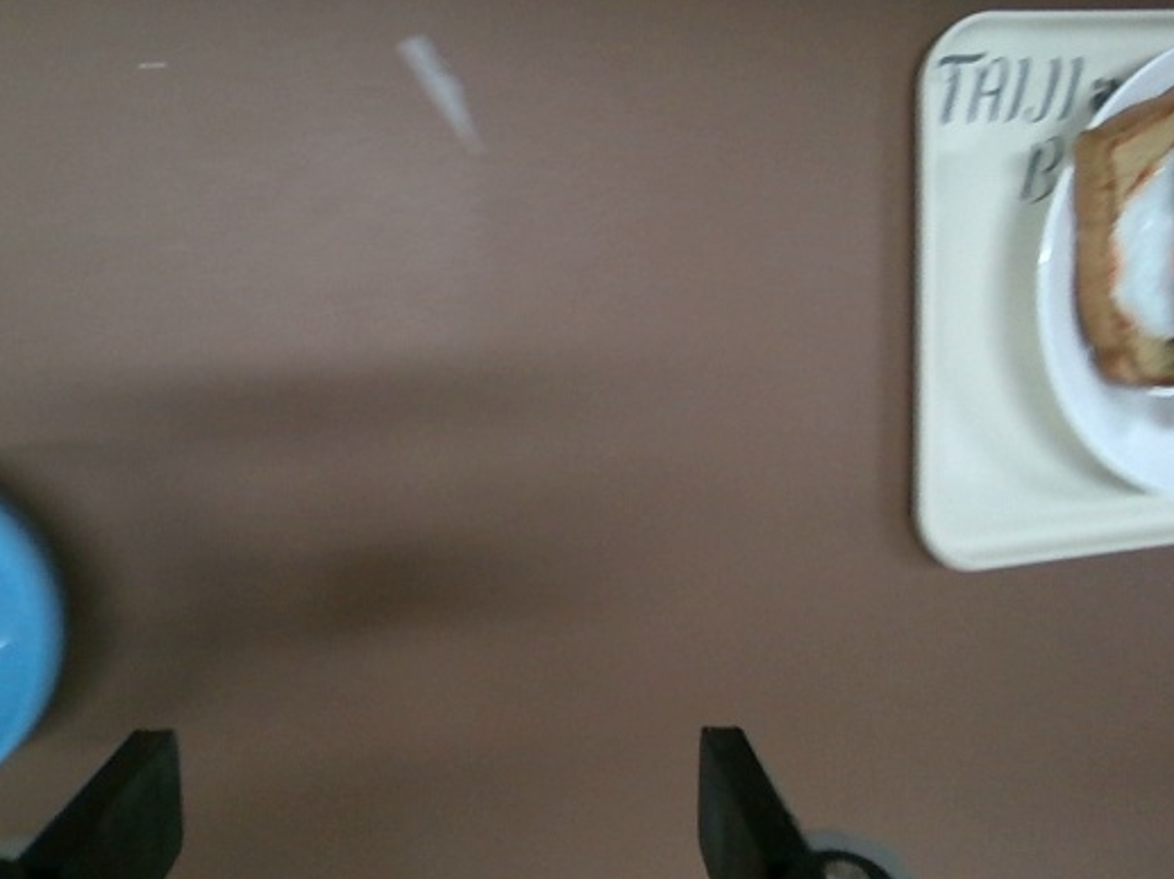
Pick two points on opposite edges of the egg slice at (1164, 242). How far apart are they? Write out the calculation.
True size ≈ 8.3 cm
Edges: (1160, 337), (1168, 156)
Apparent size = √((1168 − 1160)² + (337 − 156)²) = 181 px
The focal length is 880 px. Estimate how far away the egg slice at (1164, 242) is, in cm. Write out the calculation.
Distance from the camera = focal length × true size ÷ apparent size = 880 × 8.3 ÷ 181 = 40.4 cm
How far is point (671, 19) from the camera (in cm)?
38.2
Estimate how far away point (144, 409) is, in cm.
36.4
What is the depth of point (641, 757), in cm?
42.6
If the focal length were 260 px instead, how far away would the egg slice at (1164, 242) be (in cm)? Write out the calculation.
Distance from the camera = focal length × true size ÷ apparent size = 260 × 8.3 ÷ 181 = 11.9 cm
